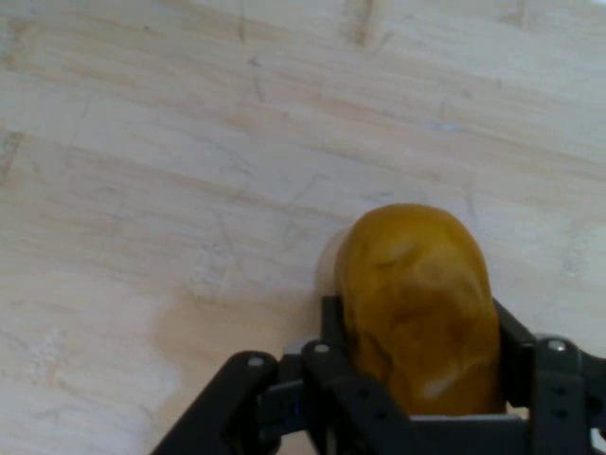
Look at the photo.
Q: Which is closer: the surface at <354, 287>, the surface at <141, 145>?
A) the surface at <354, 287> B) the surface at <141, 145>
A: A
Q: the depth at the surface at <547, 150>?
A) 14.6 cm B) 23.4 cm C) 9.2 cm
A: B
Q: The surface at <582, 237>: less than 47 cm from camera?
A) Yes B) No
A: A
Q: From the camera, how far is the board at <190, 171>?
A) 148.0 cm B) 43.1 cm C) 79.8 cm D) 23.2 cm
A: D
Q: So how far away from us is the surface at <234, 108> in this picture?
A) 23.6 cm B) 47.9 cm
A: A
